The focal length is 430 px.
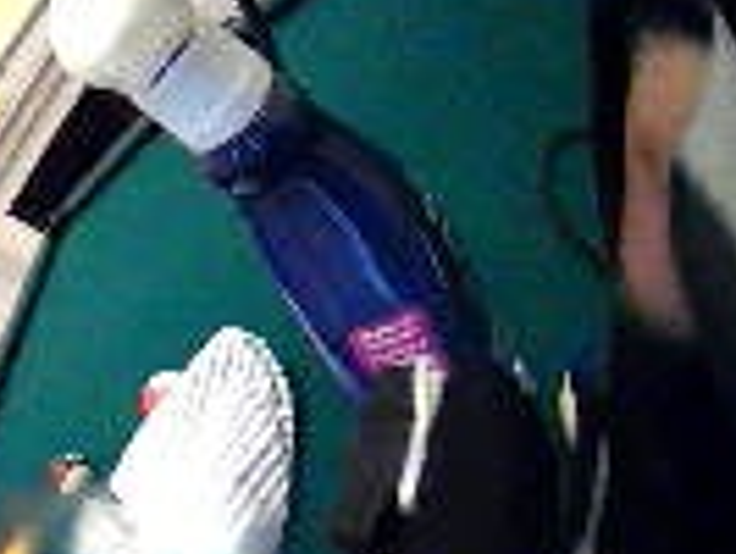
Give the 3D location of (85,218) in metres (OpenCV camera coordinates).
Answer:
(-0.776, -0.210, 1.087)

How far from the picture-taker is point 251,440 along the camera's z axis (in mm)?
287

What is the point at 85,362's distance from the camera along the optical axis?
1.927ft

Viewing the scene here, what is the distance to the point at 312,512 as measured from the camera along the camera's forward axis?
28.5cm

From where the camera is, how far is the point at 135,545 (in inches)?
10.63

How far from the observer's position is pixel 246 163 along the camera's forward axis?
0.119 metres

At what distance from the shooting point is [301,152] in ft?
0.405

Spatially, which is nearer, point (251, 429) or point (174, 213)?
point (251, 429)

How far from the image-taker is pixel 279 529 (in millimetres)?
267

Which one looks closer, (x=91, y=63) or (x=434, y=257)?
(x=91, y=63)

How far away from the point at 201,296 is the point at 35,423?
0.437 m

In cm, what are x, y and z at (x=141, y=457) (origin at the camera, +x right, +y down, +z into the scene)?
(-18.8, 16.1, 32.5)

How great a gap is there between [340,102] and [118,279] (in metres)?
0.477

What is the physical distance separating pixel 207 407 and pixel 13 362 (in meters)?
0.912

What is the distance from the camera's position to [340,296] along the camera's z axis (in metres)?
0.142

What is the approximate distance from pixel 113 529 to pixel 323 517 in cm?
19.3

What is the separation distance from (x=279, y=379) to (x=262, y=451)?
66mm

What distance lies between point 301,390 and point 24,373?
79.7 centimetres

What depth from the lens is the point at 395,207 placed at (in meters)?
0.137

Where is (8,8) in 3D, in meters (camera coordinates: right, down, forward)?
(-2.085, -2.170, 2.174)

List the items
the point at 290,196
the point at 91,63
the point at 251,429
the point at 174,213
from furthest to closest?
the point at 174,213, the point at 251,429, the point at 290,196, the point at 91,63

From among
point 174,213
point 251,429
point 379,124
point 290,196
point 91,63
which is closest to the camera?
point 91,63

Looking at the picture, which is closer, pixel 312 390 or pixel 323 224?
pixel 323 224
